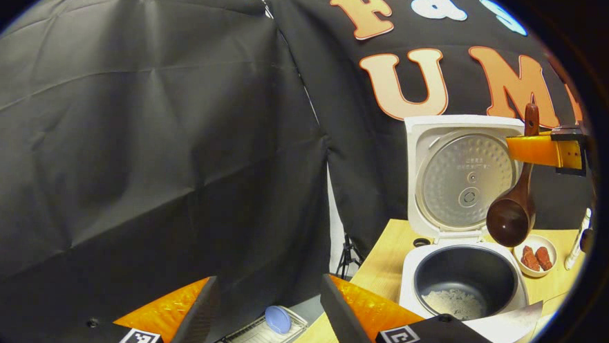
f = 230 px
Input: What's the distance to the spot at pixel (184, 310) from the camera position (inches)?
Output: 3.1
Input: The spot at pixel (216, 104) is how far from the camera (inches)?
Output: 23.9
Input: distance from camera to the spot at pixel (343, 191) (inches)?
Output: 42.6
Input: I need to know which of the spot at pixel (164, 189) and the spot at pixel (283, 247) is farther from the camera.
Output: spot at pixel (283, 247)
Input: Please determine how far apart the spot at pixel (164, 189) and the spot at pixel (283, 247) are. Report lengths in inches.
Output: 22.8
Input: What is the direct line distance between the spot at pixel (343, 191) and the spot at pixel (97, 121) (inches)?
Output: 40.6
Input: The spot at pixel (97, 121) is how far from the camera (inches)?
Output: 13.2
